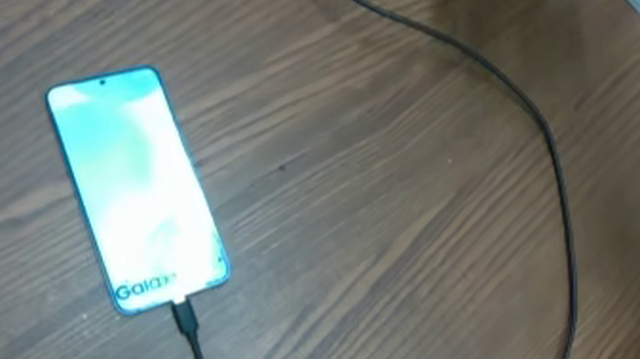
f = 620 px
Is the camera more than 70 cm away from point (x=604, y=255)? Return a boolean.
False
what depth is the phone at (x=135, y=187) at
41.3 cm
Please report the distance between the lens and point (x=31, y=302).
38.2 cm
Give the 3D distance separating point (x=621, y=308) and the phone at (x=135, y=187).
39.0 cm
